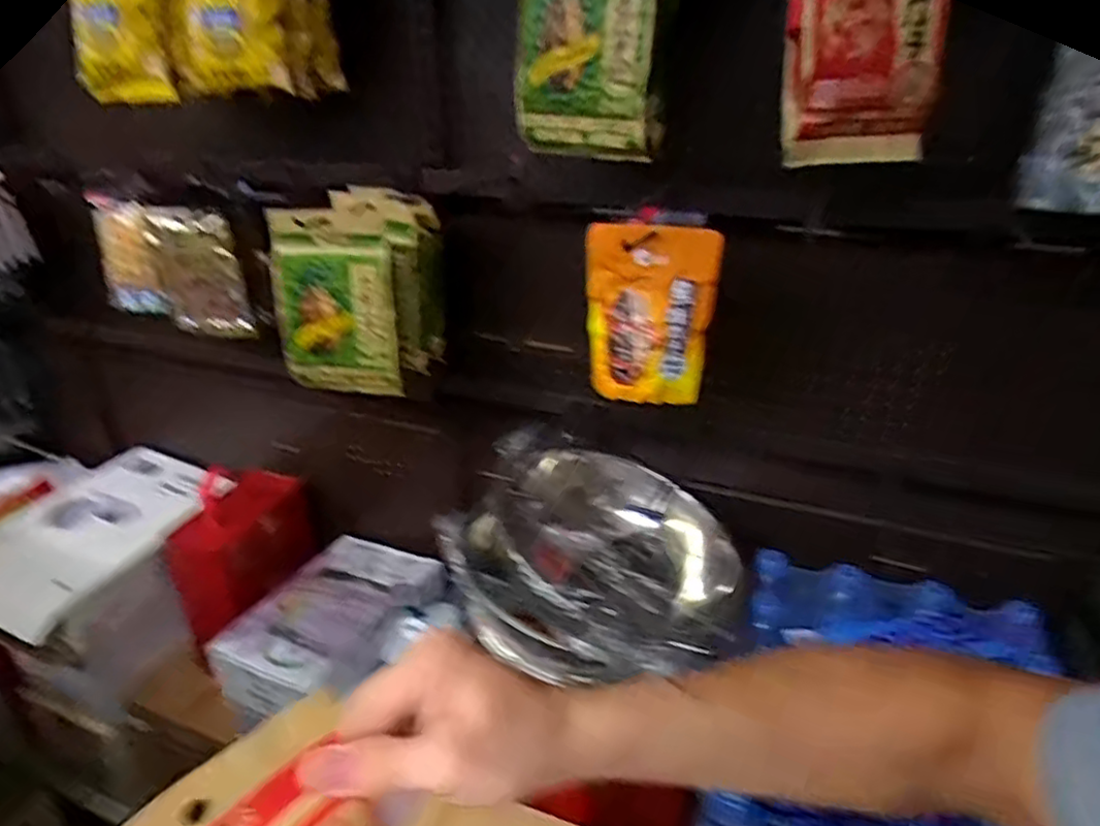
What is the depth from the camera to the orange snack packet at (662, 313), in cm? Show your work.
Edges: (653, 223), (653, 404)
Actual size parallel to the image plane ≈ 21.1 cm
Size in the image = 404 − 223 = 181 px
Focal length ≈ 700 px
Depth = focal length × actual size / size in the image = 700 × 21.1 / 181 = 81.6 cm
